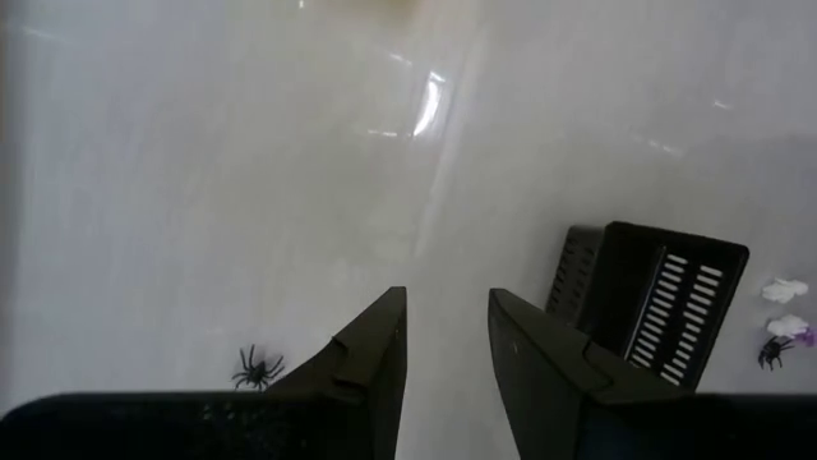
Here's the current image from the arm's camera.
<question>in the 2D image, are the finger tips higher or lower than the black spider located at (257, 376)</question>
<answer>higher</answer>
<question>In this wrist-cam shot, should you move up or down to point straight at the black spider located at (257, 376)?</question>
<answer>down</answer>
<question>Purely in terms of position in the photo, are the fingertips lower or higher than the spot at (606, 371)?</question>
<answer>higher</answer>
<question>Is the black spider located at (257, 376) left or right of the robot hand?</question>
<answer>left</answer>
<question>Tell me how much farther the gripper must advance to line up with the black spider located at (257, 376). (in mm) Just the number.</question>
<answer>120</answer>
